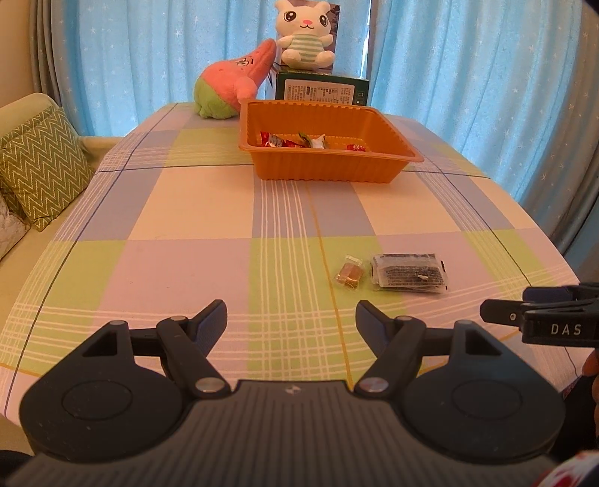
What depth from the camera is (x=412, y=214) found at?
371mm

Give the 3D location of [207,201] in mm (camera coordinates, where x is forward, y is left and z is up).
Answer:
(347, 109, 46)

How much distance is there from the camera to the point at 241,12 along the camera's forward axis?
27.34 inches

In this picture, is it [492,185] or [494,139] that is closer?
[492,185]

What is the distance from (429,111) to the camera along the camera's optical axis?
81.9 centimetres

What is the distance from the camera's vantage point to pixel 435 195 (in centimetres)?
42.1

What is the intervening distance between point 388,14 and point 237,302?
2.857ft

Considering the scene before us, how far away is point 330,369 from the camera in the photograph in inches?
7.79

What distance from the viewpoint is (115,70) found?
84.9 centimetres

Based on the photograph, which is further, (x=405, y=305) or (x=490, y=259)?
(x=490, y=259)

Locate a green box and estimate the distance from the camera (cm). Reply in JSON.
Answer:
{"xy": [321, 89], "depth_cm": 52.7}

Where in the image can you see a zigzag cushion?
(40, 165)

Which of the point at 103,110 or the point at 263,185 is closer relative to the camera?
the point at 263,185

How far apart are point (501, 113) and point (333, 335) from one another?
1051 millimetres

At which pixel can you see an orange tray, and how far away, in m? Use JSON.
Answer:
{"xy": [330, 171], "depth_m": 0.391}

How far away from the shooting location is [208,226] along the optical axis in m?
0.311

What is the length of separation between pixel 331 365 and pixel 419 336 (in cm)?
13.8

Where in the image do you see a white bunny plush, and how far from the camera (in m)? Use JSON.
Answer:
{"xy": [305, 36], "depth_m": 0.475}

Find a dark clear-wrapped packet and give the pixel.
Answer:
[409, 271]

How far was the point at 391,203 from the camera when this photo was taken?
0.384 metres

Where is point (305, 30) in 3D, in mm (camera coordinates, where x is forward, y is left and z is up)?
(468, -26, 429)

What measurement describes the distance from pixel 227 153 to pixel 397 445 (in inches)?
18.56

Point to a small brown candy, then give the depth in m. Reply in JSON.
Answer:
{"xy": [350, 272], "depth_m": 0.262}
